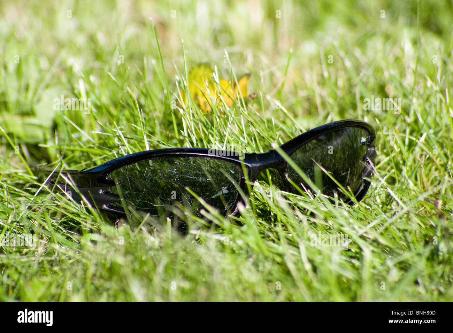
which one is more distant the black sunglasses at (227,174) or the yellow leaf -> The yellow leaf.
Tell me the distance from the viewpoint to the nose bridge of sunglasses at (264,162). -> 209 mm.
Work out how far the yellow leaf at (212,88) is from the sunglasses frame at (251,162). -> 70 mm.
